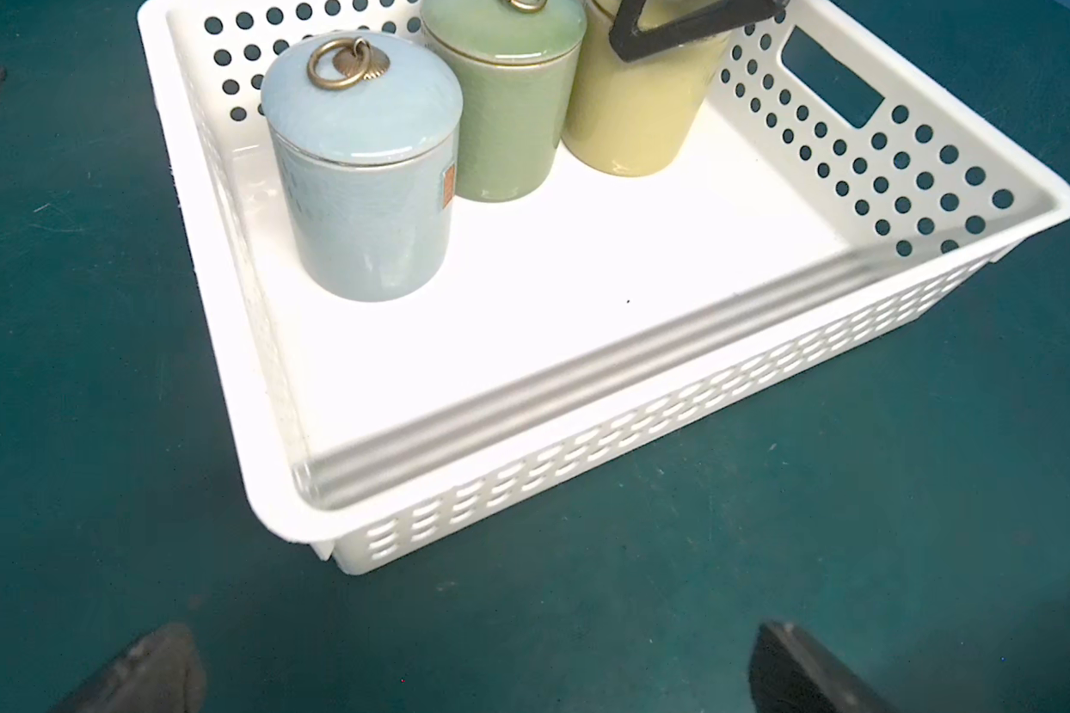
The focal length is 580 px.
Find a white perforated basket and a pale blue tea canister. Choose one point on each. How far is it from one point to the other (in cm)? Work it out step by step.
White perforated basket: pixel (622, 301), depth: about 28.4 cm
Pale blue tea canister: pixel (364, 104), depth: about 21.2 cm
Gap in the image plane: about 13.1 cm
Depth gap = 28.4 - 21.2 = 7.2 cm
Distance = sqrt(gap in the image plane^2 + depth gap^2) = sqrt(13.1^2 + 7.2^2) = 14.9 cm
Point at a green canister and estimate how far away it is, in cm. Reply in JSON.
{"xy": [501, 18], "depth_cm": 25.0}
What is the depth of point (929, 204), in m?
0.286
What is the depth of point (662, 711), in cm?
19.5
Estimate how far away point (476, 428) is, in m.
0.241
